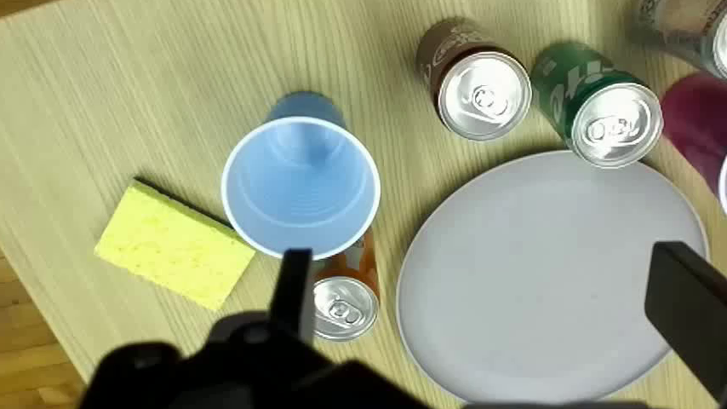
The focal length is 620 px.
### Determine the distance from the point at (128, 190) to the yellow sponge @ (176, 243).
2.1 inches

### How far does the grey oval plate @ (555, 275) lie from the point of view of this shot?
20.9 inches

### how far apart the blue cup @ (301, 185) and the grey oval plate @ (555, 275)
9.2 inches

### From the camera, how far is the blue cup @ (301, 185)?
17.9 inches

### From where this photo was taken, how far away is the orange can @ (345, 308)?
16.2 inches

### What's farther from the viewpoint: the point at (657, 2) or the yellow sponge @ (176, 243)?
the yellow sponge @ (176, 243)

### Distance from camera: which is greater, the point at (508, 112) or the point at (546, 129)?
the point at (546, 129)

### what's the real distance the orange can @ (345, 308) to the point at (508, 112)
6.4 inches

